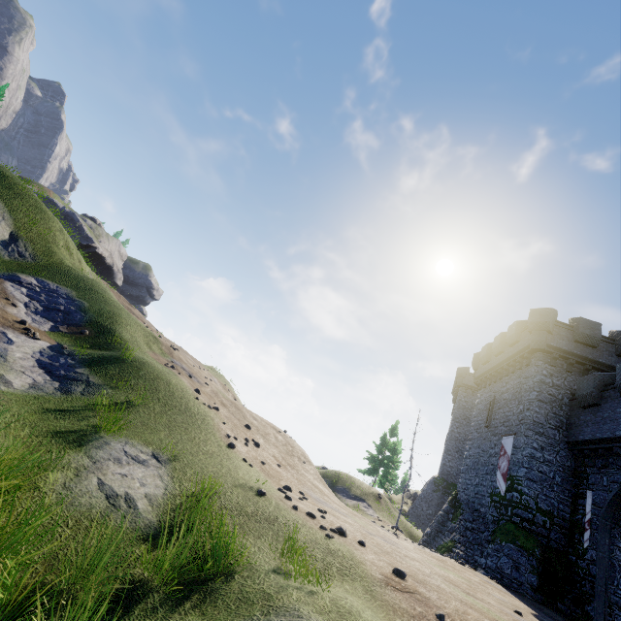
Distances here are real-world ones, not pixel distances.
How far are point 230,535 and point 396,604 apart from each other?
122 inches

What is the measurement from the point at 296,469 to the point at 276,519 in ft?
26.1

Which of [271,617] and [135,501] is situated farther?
[135,501]

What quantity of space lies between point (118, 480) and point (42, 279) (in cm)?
1483

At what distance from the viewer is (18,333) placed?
10242 millimetres

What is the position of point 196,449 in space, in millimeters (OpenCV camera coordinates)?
(-3227, 3941, 8789)

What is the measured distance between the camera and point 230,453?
989 cm

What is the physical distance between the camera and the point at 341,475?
31.1 m

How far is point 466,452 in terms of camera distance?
2736 centimetres

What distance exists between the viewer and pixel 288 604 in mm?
4055

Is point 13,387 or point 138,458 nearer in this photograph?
point 138,458

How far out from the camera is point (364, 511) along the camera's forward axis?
989 inches

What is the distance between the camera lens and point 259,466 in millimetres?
10828

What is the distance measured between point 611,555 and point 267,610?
19.8 m

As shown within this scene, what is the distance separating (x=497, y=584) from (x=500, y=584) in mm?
1000

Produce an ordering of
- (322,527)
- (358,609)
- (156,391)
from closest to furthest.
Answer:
1. (358,609)
2. (322,527)
3. (156,391)

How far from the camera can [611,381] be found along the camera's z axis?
1745 centimetres

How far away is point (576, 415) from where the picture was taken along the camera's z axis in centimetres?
1905

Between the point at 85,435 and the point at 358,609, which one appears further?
the point at 85,435

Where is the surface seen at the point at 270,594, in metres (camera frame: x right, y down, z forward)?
(-0.56, 3.92, 4.29)

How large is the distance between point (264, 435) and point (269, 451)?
200 centimetres

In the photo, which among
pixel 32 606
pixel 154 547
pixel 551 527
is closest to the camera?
pixel 32 606

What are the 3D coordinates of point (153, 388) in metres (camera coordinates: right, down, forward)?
(-5.54, 2.76, 10.97)
